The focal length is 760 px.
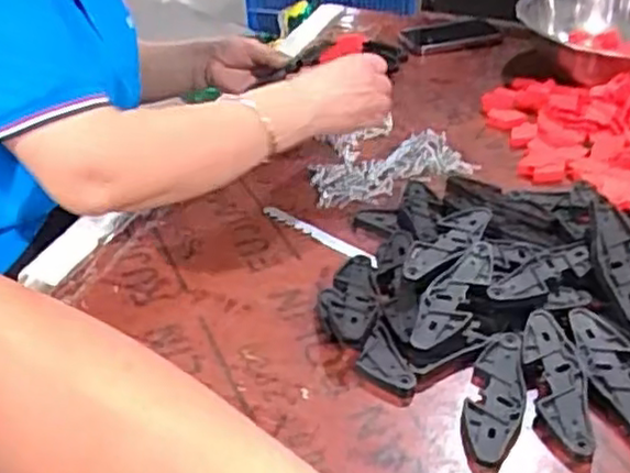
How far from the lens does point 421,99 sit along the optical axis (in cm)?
100.2

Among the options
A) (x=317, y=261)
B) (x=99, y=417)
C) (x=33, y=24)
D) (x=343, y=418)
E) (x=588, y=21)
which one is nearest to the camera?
(x=99, y=417)

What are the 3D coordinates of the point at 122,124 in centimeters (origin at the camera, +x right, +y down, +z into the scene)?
(-16.3, -9.5, 64.9)

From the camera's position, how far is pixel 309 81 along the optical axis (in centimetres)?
79.6

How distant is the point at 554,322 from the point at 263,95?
0.360 metres

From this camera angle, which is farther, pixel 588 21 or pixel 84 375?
pixel 588 21

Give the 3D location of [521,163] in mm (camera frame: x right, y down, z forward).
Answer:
(233, -83, 859)

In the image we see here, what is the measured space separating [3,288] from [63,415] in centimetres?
6.8

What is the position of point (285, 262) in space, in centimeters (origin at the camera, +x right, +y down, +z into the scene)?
(-2.8, 2.5, 73.0)

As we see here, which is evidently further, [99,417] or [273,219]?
[273,219]

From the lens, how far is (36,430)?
1.036 feet

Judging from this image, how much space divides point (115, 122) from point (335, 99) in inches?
9.12

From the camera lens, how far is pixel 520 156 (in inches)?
34.70

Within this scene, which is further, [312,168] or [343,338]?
[312,168]

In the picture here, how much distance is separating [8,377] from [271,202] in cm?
51.9

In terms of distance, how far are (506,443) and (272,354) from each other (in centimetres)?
19.8

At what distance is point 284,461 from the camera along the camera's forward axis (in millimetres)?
360

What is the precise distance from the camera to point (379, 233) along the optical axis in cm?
75.4

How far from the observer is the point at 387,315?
2.154ft

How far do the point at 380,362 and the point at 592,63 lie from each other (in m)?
0.640

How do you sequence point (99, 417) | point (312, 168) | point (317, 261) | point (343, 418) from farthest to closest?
1. point (312, 168)
2. point (317, 261)
3. point (343, 418)
4. point (99, 417)

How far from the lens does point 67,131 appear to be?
2.071ft

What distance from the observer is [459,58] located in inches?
44.50
